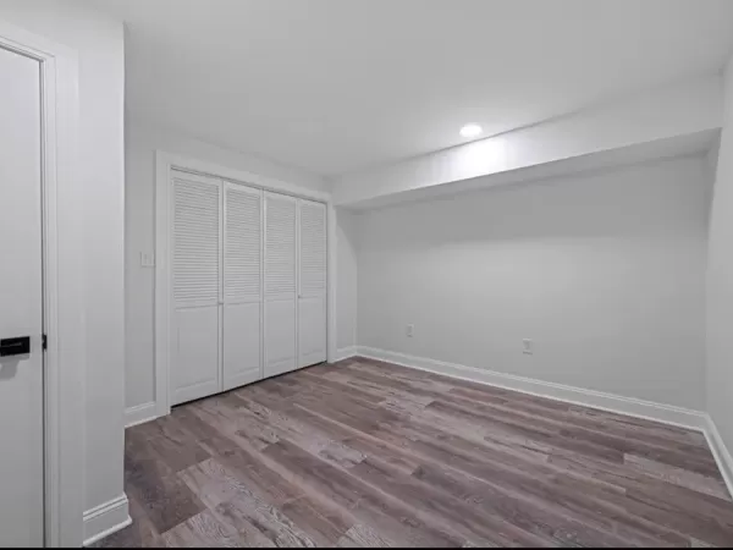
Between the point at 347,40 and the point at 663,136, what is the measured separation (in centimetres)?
197

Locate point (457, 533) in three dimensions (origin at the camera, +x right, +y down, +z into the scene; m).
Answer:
(0.34, 0.94, 1.12)

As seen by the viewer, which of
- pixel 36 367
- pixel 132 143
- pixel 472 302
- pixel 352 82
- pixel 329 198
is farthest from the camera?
pixel 329 198

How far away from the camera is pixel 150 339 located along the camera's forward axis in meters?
2.62

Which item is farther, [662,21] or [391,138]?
[391,138]

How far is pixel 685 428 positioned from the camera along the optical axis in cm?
199

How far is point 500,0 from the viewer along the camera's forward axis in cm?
129

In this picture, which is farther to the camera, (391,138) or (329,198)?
(329,198)

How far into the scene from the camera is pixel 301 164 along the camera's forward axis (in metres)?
3.44

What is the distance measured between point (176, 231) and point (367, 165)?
192cm

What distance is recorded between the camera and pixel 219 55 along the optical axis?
177cm

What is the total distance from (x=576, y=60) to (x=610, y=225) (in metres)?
1.37

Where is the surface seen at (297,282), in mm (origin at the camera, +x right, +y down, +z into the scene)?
(-754, 92, 3667)

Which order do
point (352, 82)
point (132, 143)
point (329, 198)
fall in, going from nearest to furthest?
point (352, 82)
point (132, 143)
point (329, 198)

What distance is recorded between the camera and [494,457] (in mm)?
1726

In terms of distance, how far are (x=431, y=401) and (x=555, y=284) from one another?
1510 millimetres

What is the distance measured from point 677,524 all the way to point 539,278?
6.58 feet

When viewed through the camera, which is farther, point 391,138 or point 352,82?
point 391,138

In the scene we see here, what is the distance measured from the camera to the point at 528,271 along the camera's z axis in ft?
9.23

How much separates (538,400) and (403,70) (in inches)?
107

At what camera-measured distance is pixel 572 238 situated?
101 inches

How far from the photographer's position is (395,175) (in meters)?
3.28

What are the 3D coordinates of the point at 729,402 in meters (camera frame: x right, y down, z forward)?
(1.87, 0.66, 1.43)
